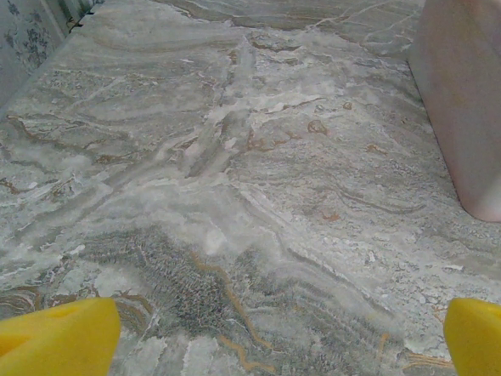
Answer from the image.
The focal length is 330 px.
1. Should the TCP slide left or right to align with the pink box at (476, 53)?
right
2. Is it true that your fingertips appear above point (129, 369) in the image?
yes
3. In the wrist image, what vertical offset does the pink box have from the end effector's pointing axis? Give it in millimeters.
up 63
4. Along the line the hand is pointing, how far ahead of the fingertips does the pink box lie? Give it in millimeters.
122
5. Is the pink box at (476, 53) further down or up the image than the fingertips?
up
